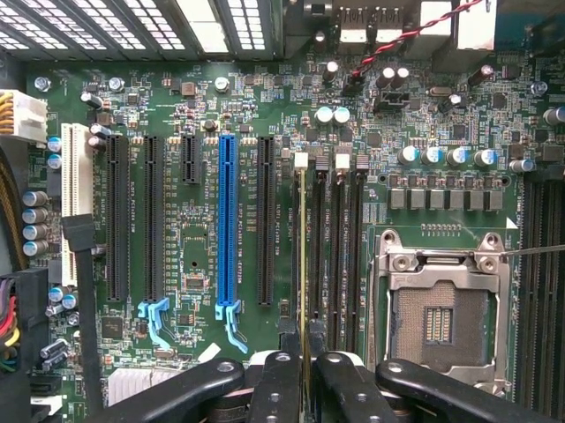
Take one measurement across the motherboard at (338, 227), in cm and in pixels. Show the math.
Physical span: about 26.9 cm
Edge pixels: (31, 243), (522, 219)
Apparent span = sqrt((522 - 31)^2 + (243 - 219)^2) = 492 px
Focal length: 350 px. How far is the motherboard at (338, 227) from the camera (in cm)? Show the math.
Depth = focal length * physical span / apparent span = 350 * 26.9 / 492 = 19.1 cm
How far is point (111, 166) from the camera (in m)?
0.184
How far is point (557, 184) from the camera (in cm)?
18.3
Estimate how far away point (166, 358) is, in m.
0.196
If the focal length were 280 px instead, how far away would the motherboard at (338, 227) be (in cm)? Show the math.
Depth = focal length * physical span / apparent span = 280 * 26.9 / 492 = 15.3 cm
